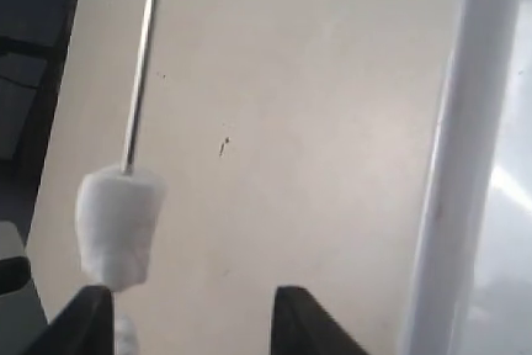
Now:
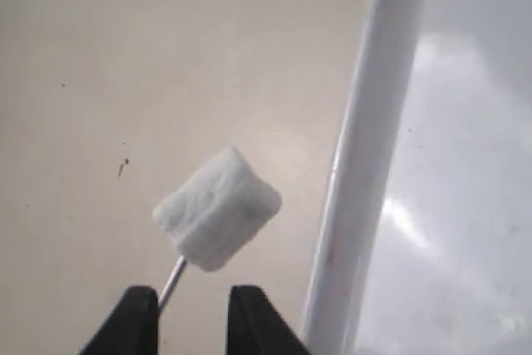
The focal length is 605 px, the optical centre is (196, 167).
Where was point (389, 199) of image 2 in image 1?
[501, 147]
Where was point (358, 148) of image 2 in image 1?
[465, 99]
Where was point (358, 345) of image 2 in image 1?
[473, 302]
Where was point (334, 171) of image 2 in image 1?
[439, 126]
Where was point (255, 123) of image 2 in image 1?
[354, 89]
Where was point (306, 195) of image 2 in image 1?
[410, 155]
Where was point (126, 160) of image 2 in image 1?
[226, 140]
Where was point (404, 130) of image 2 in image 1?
[514, 75]
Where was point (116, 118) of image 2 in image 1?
[215, 102]
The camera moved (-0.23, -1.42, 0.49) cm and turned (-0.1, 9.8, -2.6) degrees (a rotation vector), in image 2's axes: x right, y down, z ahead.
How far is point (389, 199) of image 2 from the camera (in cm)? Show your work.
In image 1: (501, 147)
Lens distortion: small
With the camera's turn undone = (501, 147) rotated by (0.1, -9.8, 2.6) degrees = (381, 158)
Shift in y = 158 - 199 = -41 px
Pixels from centre = 158 - 167 = -9 px
Depth = (focal length × move down - pixels from centre × move ahead) / shift = (605 × (-1.42) - (-9) × 0.49) / (-41) = (-859.1 - (-4.41)) / (-41) = -854.69 / (-41) = 20.8 cm
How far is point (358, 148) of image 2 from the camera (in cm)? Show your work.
In image 1: (465, 99)
Lens distortion: small
With the camera's turn undone = (465, 99) rotated by (0.1, -9.8, 2.6) degrees = (351, 111)
Shift in y = 111 - 148 = -37 px
Pixels from centre = 111 - 167 = -56 px
Depth = (focal length × move down - pixels from centre × move ahead) / shift = (605 × (-1.42) - (-56) × 0.49) / (-37) = (-859.1 - (-27.44)) / (-37) = -831.66 / (-37) = 22.5 cm
